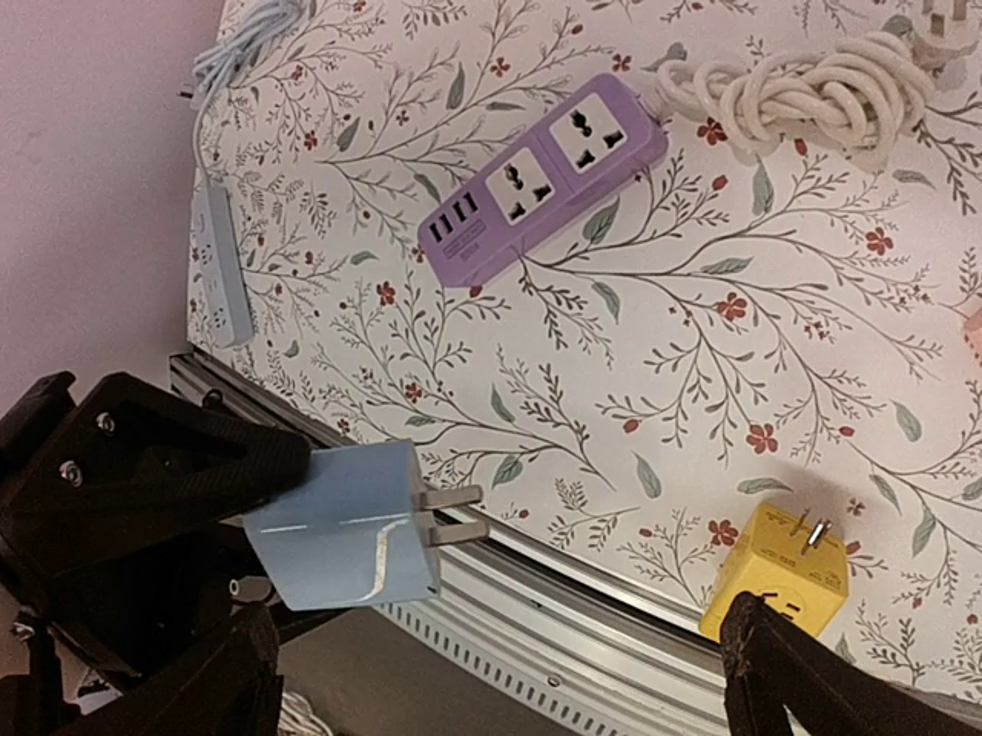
If the arm must approach the light-blue plug from the side without crossing over the purple power strip in the image, should it come from the left or right?
(A) right (B) left
=> (B) left
When shrinking the frame from the left edge only, which survives the crop longest, the purple power strip or the light-blue plug?
(A) the purple power strip (B) the light-blue plug
=> (A) the purple power strip
Flicking between left and right images of a stereo camera here, which would appear to jump less: the purple power strip or the light-blue plug?
(A) the light-blue plug (B) the purple power strip
=> (B) the purple power strip
